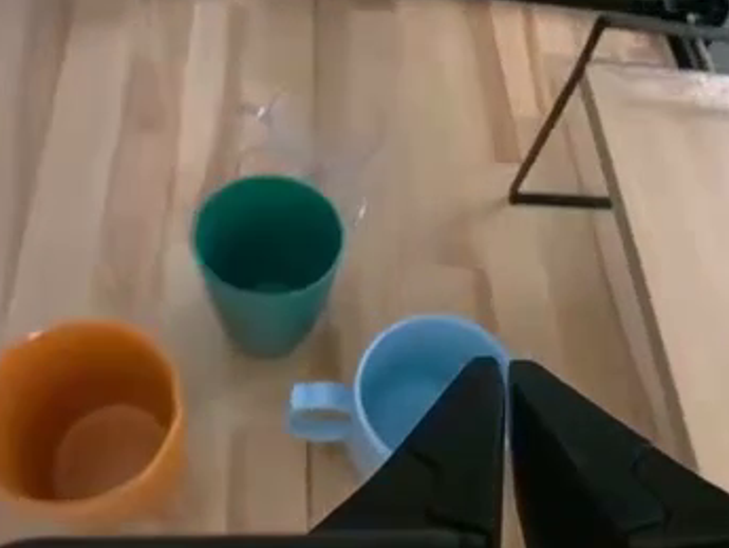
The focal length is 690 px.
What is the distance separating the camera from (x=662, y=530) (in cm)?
5.7

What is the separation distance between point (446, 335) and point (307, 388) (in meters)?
0.079

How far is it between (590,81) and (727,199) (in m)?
0.107

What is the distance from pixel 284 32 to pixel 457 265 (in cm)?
25.8

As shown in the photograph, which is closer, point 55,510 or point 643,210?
point 55,510

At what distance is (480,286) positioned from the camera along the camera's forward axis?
0.494 m

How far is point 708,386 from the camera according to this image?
0.306m

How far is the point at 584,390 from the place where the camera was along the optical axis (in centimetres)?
46.1

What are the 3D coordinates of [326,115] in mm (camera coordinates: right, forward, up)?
(-29, 555, 126)

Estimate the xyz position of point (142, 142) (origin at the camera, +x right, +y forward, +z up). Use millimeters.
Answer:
(-158, 520, 95)

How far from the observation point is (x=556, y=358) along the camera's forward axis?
47.1 centimetres

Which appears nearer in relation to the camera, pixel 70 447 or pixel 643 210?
pixel 643 210

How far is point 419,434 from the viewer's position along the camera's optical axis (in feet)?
0.257

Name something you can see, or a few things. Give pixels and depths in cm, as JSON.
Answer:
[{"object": "blue mug", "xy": [425, 377], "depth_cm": 39.4}]

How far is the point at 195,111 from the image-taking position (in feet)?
1.775

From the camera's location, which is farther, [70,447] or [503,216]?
[503,216]

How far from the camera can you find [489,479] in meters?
0.067

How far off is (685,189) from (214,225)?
0.862ft
